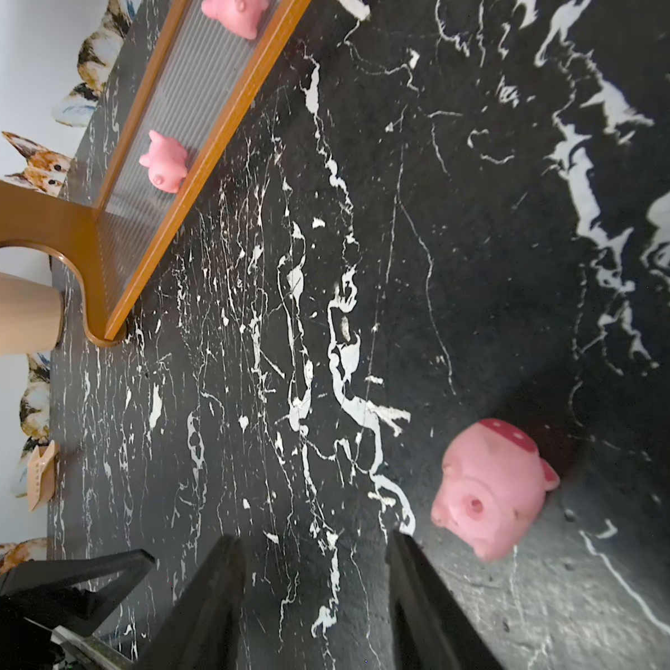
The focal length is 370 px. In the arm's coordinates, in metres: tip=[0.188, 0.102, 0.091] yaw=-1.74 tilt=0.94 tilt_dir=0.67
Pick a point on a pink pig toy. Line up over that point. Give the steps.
Pink pig toy: pixel (497, 484)
Spot straight below the gripper: (430, 505)
Error right in the picture ≈ 0.024 m
Error up in the picture ≈ 0.011 m
Picture right, in the arm's axes = (cos(yaw), sin(yaw)) = (cos(-1.74), sin(-1.74)) = (-0.168, -0.986)
Picture up, in the arm's axes = (-sin(yaw), cos(yaw)) = (0.986, -0.168)
Move = error right × picture right + error up × picture up = 0.024 × (-0.168, -0.986) + 0.011 × (0.986, -0.168) = (0.007, -0.026) m
New position = tip + move = (0.188, 0.102) + (0.007, -0.026) = (0.195, 0.076) m
Distance to move = √(0.007² + (-0.026)²) = 0.027 m
Lined up to begin with (within 0.02 m)? 0.027 ≥ 0.02, so no
